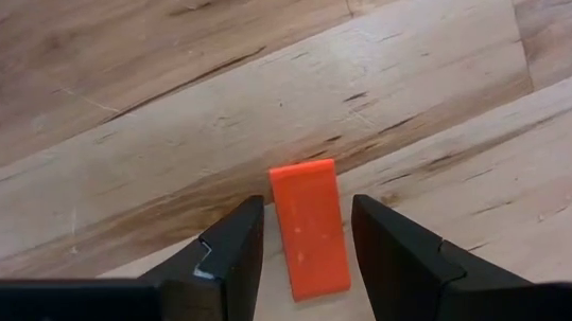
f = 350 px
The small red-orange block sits eleven centimetres from the camera.
